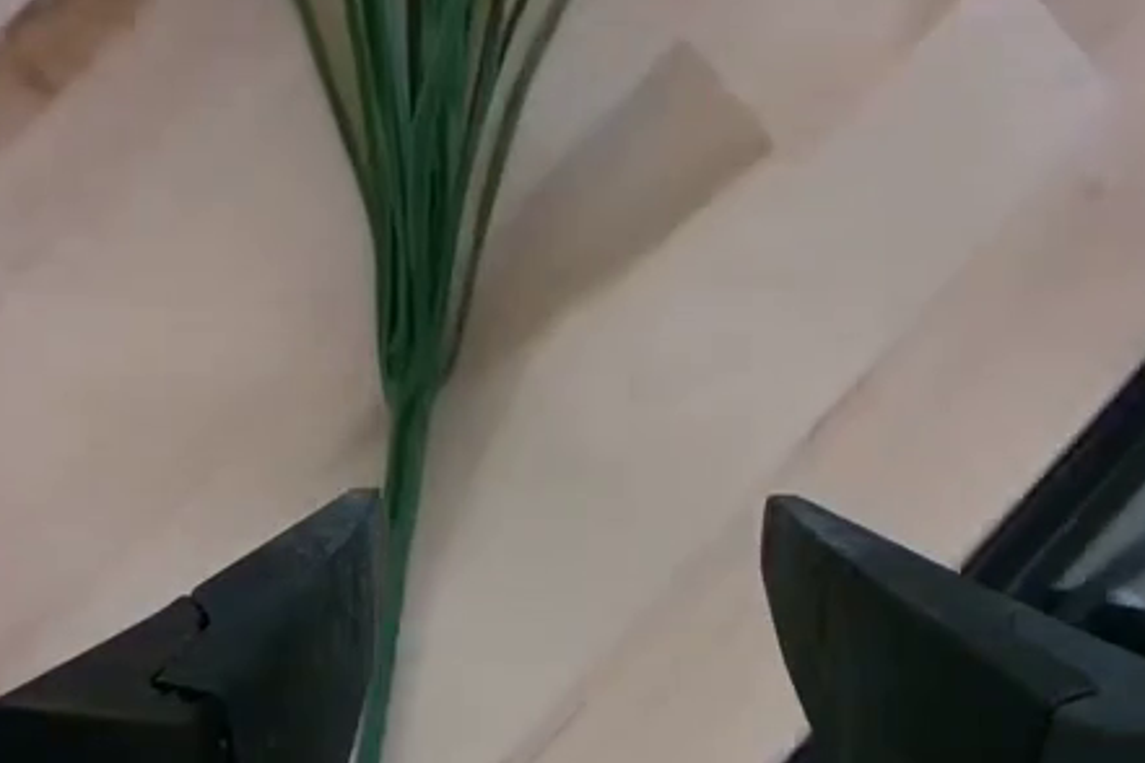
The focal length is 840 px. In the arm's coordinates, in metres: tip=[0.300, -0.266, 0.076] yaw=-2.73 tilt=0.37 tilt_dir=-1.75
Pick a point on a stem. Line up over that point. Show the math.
Stem: pixel (408, 426)
Where the gripper would land: (485, 467)
Offset right in the picture ≈ -0.017 m
Offset up in the picture ≈ 0.009 m
Picture right, in the arm's axes = (cos(yaw), sin(yaw)) = (cos(-2.73), sin(-2.73)) = (-0.916, -0.400)
Picture up, in the arm's axes = (-sin(yaw), cos(yaw)) = (0.400, -0.916)
Move = offset right × picture right + offset up × picture up = -0.017 × (-0.916, -0.400) + 0.009 × (0.400, -0.916) = (0.019, -0.001) m
Target = tip + move = (0.300, -0.266) + (0.019, -0.001) = (0.319, -0.267) m
Length of the move = √(0.019² + (-0.001)²) = 0.019 m
Lined up before the move (within 0.02 m)? 0.019 < 0.02, so yes
